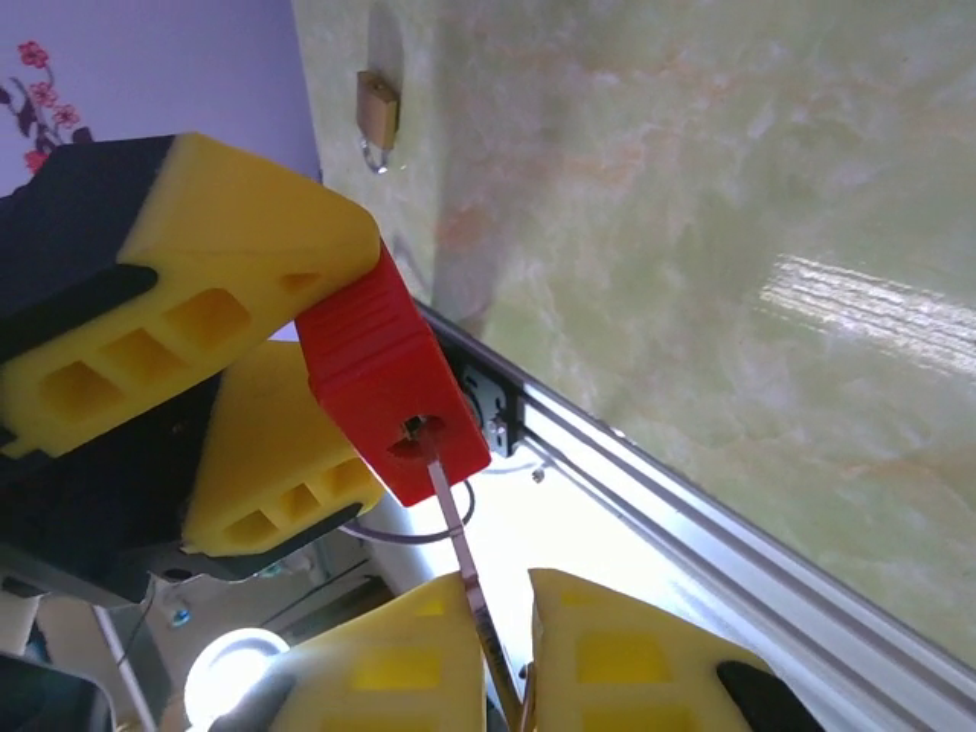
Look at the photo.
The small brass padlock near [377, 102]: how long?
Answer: 7.4 cm
